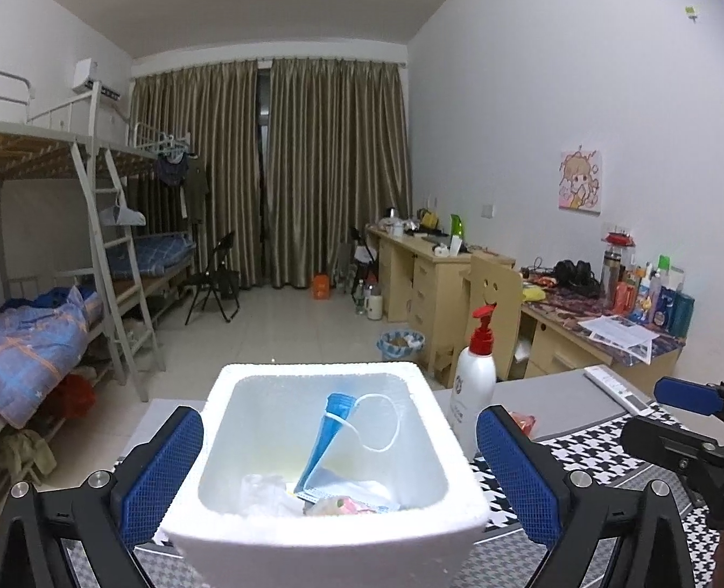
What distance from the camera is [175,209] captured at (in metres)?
3.124

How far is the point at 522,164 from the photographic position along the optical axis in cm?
167.1

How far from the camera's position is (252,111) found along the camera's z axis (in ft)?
9.979

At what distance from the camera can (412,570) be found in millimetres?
128

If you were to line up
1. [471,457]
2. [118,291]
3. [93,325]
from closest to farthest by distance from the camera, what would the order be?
1. [471,457]
2. [93,325]
3. [118,291]

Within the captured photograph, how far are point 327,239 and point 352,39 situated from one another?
2440 millimetres

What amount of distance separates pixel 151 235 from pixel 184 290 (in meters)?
0.716

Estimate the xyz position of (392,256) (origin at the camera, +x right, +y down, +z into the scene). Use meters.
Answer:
(0.236, -0.289, 2.531)

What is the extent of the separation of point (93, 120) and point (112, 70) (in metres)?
2.133

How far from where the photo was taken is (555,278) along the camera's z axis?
1.254 meters

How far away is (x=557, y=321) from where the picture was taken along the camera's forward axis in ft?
2.754

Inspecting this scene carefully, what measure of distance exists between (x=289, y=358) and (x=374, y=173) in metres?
2.326

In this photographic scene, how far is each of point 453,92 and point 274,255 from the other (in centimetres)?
245.0

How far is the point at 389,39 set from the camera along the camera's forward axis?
300.0 cm

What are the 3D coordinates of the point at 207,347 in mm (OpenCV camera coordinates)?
(-1083, 372, 2130)

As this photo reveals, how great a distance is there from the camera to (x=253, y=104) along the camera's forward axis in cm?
302.1

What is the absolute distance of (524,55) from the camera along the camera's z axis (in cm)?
139.9

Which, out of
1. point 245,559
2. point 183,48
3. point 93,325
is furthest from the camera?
point 183,48

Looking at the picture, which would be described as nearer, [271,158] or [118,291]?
[118,291]

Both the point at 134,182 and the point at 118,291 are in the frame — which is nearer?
the point at 118,291

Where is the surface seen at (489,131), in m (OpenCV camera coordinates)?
(0.883, -1.113, 1.956)

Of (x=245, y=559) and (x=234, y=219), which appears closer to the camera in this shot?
(x=245, y=559)

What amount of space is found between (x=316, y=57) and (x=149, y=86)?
1.962 m
